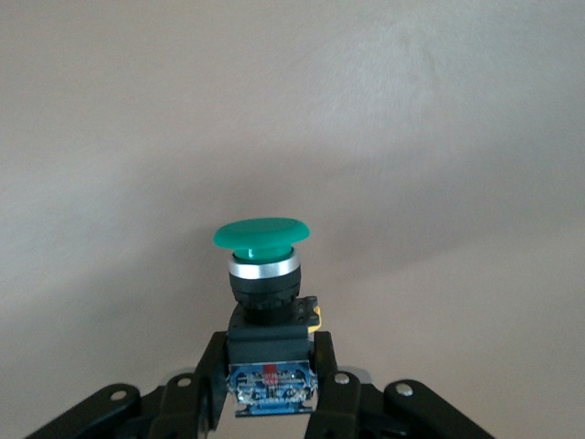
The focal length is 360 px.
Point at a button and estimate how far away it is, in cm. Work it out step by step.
Location: (261, 236)
Endpoints: (214, 243), (303, 239)
Span in the image = sqrt((303 - 214)**2 + (243 - 239)**2) = 89 px
Real span ~ 3.7 cm
Distance = focal length * real span / span in the image = 360 * 3.7 / 89 = 15.0 cm
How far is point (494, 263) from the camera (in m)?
0.243
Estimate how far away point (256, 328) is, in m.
0.139
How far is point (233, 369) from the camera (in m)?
0.141
